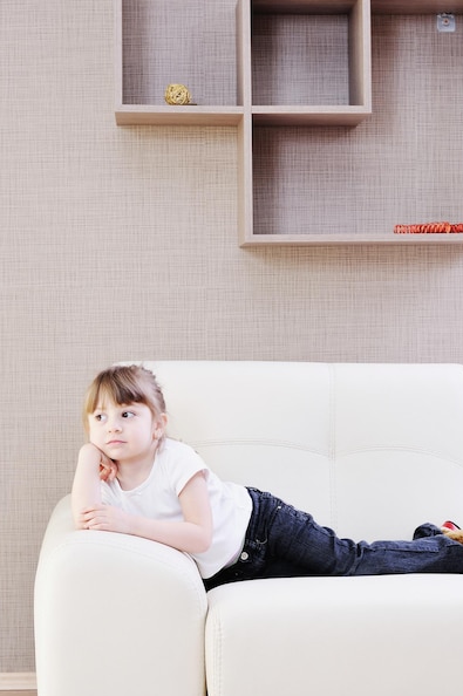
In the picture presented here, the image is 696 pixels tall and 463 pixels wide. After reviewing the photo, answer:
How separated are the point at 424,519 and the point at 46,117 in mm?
1434

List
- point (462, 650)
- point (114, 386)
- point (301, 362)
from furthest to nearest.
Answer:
point (301, 362) > point (114, 386) > point (462, 650)

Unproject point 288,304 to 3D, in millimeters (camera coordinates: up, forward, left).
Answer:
(121, 2625, -158)

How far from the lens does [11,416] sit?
2.57 m

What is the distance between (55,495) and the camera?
2580mm

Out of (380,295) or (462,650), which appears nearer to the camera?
(462,650)

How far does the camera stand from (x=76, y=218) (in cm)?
258

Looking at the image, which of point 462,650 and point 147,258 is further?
point 147,258

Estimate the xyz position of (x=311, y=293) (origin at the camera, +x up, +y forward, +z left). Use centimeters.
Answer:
(15, 263, -22)

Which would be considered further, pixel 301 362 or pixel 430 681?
pixel 301 362

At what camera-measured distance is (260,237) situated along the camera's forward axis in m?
2.47

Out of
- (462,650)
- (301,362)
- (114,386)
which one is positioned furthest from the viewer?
(301,362)

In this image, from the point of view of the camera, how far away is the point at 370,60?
8.36 ft

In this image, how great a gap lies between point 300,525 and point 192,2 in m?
1.46

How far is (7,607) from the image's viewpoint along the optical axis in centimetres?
257

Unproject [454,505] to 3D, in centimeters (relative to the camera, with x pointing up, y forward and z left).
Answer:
(-37, 224, -52)

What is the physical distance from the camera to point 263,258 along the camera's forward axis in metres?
2.62

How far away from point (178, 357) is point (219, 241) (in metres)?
0.34

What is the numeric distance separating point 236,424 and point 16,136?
3.28 ft

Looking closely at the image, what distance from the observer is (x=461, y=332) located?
8.72 feet

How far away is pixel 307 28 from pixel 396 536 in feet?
4.57

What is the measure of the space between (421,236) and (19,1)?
4.07ft

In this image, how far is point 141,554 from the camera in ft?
5.44
